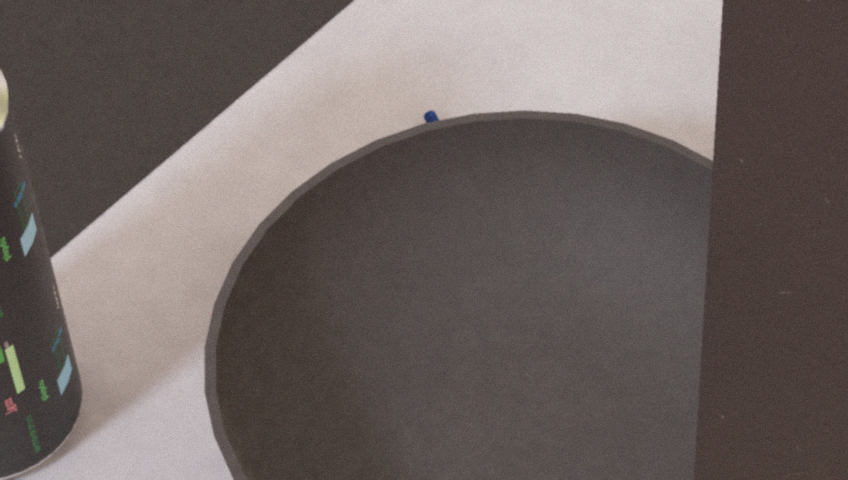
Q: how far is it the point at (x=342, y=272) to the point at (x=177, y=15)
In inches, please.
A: They're about 44.3 inches apart.
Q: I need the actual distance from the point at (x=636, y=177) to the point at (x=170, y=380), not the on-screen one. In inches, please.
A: I'd say 5.7 inches.
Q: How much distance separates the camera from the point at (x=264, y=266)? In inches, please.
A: It's roughly 29.1 inches from the lens.
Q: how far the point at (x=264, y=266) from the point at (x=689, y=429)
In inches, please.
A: approx 4.9 inches
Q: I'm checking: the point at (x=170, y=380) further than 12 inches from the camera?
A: yes
